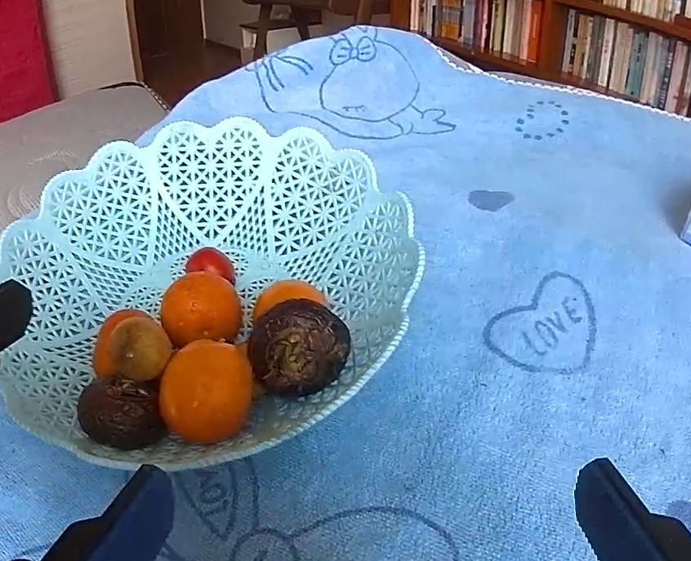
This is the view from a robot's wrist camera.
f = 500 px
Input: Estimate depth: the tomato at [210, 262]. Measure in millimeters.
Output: 252
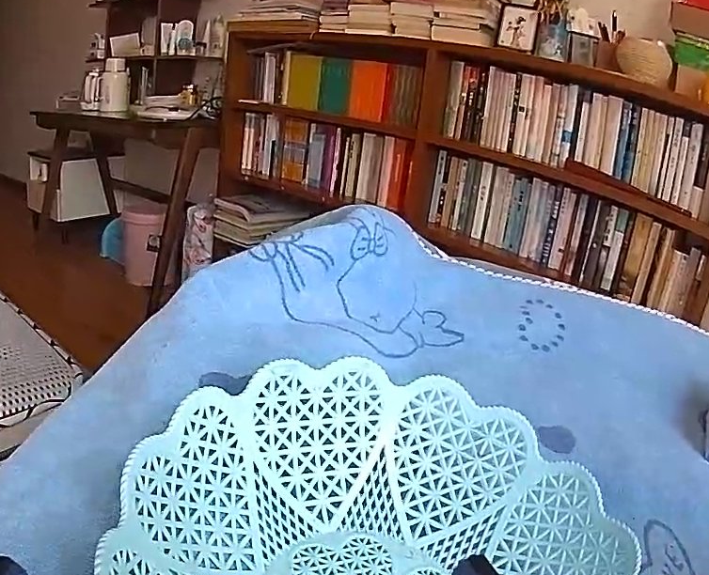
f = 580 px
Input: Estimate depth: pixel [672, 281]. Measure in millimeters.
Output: 1222
